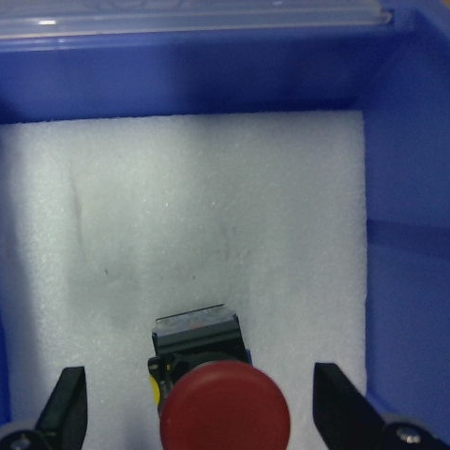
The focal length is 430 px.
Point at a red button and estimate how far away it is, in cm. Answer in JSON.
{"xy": [224, 405], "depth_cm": 12.9}
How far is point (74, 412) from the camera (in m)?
0.126
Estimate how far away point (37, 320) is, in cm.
20.2
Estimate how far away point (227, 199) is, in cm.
20.6
